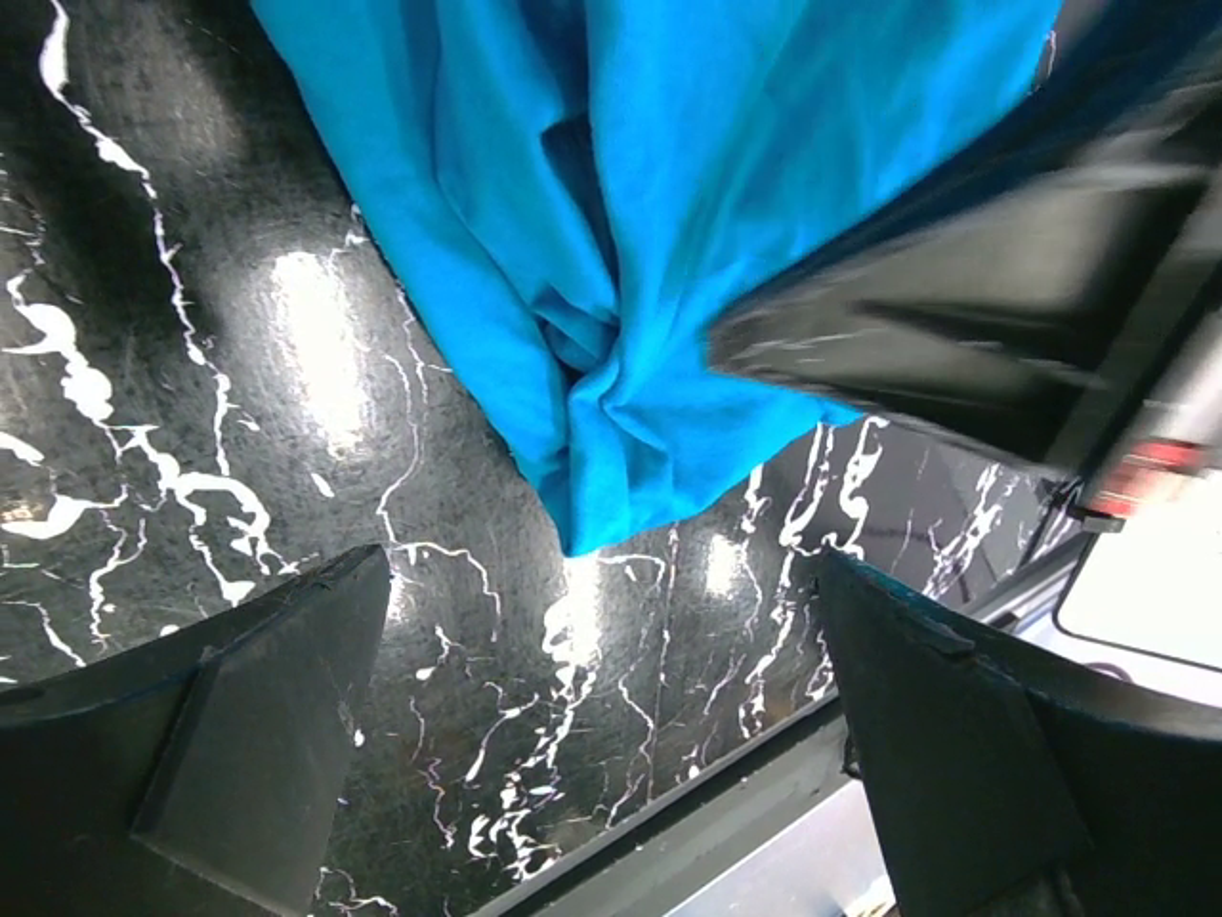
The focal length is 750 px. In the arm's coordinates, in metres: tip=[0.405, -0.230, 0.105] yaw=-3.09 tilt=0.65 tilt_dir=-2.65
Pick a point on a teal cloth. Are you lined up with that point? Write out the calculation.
Teal cloth: at (575, 172)
Spot straight below the gripper: (427, 380)
Gap right in the image ≈ 0.027 m
Gap up in the image ≈ 0.061 m
Image right, in the arm's axes = (cos(yaw), sin(yaw)) = (cos(-3.09), sin(-3.09)) = (-0.999, -0.052)
Image up, in the arm's axes = (-sin(yaw), cos(yaw)) = (0.052, -0.999)
Move = gap right · image right + gap up · image up = 0.027 · (-0.999, -0.052) + 0.061 · (0.052, -0.999) = (-0.024, -0.062) m
New position = tip + move = (0.405, -0.230) + (-0.024, -0.062) = (0.381, -0.292) m
Length of the move = √((-0.024)² + (-0.062)²) = 0.066 m
Lined up (within 0.02 m)? 0.066 ≥ 0.02, so no
